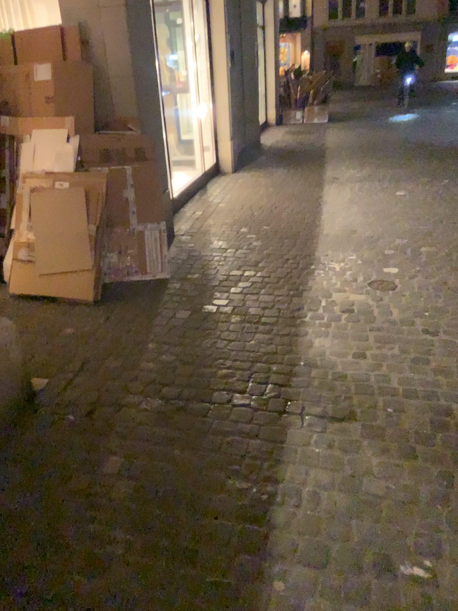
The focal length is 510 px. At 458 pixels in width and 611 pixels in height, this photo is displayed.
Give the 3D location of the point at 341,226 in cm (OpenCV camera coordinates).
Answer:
(104, -66, 468)

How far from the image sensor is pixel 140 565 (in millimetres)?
1525

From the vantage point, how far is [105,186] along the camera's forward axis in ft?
11.4

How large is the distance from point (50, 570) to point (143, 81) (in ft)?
10.7

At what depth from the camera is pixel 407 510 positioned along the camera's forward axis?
5.50 feet

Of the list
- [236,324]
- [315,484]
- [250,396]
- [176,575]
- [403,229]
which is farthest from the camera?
[403,229]

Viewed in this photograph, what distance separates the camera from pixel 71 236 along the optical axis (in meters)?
3.28

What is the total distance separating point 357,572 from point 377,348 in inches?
53.6

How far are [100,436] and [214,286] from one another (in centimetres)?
163

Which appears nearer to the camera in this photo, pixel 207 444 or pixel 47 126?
pixel 207 444

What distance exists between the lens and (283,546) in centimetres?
157

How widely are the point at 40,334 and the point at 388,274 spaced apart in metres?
2.35

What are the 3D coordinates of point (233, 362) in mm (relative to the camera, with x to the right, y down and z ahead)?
(30, 326, 2588)

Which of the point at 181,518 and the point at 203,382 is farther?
the point at 203,382

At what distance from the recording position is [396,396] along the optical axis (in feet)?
7.46

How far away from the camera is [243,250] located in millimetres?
4172

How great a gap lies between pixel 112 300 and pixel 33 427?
1.32 metres

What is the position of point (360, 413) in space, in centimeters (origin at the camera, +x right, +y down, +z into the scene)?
(57, 49, 217)

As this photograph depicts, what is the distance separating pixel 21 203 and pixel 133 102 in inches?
43.1

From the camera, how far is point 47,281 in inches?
130

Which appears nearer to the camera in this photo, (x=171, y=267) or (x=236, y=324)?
(x=236, y=324)

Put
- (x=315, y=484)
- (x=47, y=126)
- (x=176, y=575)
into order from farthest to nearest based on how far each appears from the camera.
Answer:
(x=47, y=126) → (x=315, y=484) → (x=176, y=575)

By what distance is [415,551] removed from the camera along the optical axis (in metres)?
1.53
